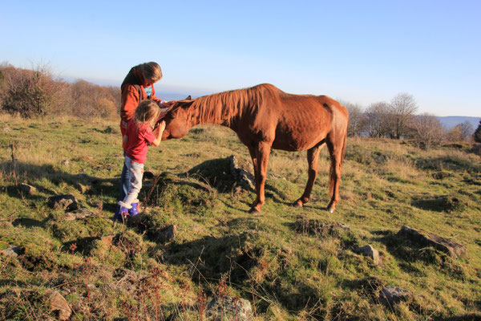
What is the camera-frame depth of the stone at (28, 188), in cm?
490.2
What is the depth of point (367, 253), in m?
4.195
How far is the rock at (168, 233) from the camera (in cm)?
398.9
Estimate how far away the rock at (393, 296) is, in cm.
308.8
